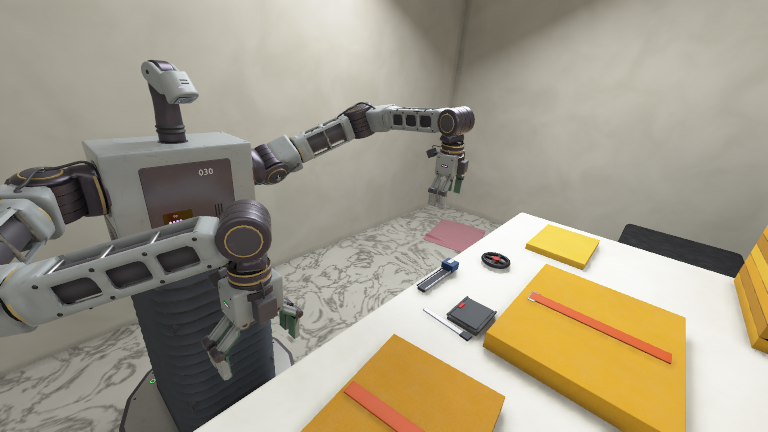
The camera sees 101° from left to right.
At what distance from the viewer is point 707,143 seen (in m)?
2.30

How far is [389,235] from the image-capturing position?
10.086 feet

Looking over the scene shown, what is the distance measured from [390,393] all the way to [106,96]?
5.694 ft

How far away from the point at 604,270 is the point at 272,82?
2.04m

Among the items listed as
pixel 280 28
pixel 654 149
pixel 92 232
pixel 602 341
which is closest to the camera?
pixel 602 341

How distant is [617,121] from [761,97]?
768mm

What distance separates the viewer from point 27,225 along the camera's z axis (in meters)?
0.57

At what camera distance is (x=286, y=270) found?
2409 millimetres

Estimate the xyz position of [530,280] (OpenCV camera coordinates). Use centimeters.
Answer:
(56.4, 24.8, 122.0)

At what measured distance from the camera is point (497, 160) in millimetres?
3366

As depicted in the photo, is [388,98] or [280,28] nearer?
[280,28]

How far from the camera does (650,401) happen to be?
2.317ft

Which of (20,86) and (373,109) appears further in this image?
(20,86)

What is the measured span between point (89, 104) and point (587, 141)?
3.39 m

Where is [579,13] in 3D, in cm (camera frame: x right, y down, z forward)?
(160.5, -166.3, 260.1)

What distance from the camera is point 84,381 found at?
1473mm

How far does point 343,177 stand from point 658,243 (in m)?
2.33

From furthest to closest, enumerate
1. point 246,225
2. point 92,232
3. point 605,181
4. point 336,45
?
1. point 605,181
2. point 336,45
3. point 92,232
4. point 246,225

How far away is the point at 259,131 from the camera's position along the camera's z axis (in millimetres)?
2010

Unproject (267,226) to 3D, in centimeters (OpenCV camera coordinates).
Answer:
(-16.1, 1.5, 43.8)

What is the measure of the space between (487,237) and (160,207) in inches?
51.38

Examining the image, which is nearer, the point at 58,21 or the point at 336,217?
the point at 58,21

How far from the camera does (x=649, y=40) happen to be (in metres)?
2.37
